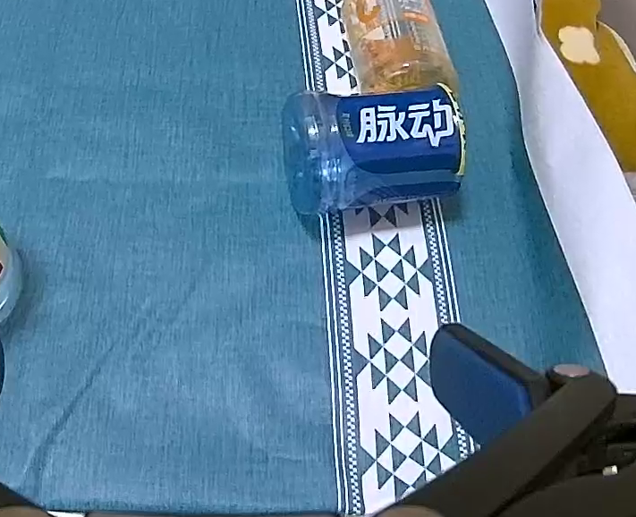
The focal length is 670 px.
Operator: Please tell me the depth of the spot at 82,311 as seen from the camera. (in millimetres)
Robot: 324 mm.
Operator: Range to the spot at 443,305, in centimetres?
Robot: 35.1 cm.
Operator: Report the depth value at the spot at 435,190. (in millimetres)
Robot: 345 mm.
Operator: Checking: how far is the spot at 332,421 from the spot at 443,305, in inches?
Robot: 3.4 in.
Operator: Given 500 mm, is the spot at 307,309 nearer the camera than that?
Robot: Yes.
